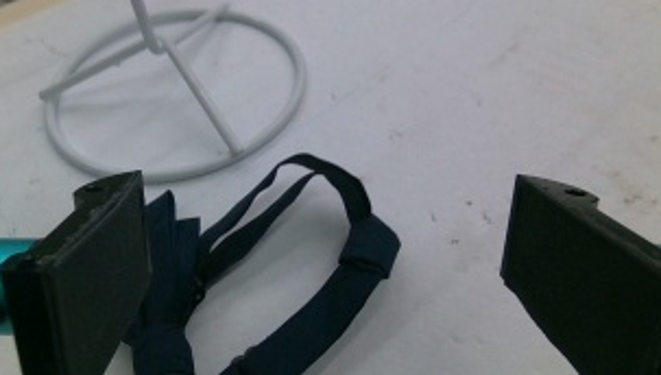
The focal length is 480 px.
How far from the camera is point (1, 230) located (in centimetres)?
18.8

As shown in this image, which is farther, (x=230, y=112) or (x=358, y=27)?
(x=358, y=27)

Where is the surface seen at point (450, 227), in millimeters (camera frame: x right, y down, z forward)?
(47, 16, 194)

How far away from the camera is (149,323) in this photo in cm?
14.9

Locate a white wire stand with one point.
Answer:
(201, 97)

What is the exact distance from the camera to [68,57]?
0.863 ft

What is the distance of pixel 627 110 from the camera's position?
0.237 m

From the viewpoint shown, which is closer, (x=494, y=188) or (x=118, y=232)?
(x=118, y=232)

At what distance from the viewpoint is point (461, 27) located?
280 mm

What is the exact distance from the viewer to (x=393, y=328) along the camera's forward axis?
16.8 centimetres

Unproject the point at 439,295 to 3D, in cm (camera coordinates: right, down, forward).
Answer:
(3.8, 3.9, 17.6)

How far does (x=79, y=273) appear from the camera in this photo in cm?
6.7

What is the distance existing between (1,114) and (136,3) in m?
0.104

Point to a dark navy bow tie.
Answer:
(258, 293)

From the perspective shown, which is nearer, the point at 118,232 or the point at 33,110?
the point at 118,232

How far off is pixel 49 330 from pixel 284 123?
0.575ft

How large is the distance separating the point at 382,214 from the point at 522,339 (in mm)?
66

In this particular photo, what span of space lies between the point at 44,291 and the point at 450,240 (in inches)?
6.12

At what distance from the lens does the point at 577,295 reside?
0.280 feet
